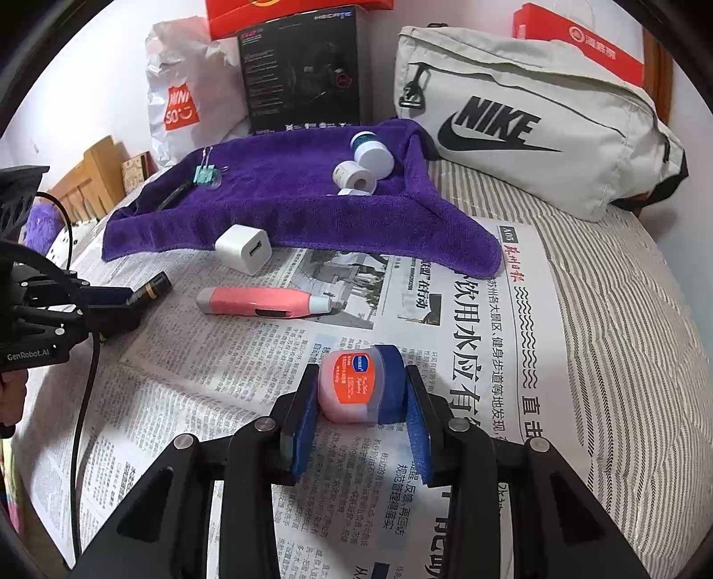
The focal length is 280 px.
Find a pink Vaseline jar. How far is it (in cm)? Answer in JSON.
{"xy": [362, 385], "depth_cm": 10.4}
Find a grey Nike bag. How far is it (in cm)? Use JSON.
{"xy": [528, 113], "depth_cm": 19.2}
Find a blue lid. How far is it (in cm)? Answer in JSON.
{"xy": [392, 411], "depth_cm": 10.2}
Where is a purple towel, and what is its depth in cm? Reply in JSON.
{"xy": [278, 188], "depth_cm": 25.5}
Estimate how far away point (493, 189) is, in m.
0.257
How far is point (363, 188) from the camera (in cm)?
22.0
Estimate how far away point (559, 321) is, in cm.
13.7
